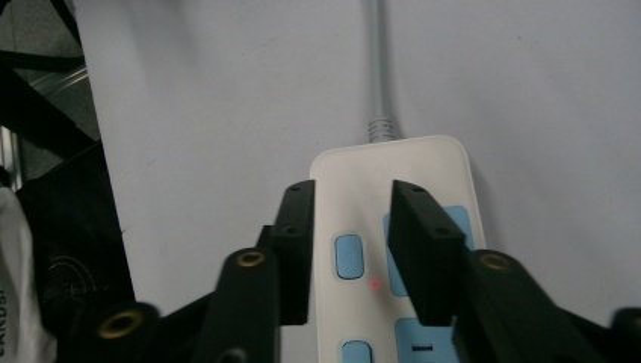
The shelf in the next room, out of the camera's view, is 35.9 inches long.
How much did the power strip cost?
The photo can't tell us what it cost.
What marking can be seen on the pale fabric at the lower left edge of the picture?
Dark printed letters
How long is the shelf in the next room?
35.9 inches
How far back from the lens is the tiny red indicator light at <374, 286>?
about 132 millimeters
Please, the length of the small blue rocker switch at <348, 254>?
about 18 millimeters
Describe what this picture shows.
A black two-fingered gripper is held over a white power strip with blue parts and a grey cable, lying on a pale surface.
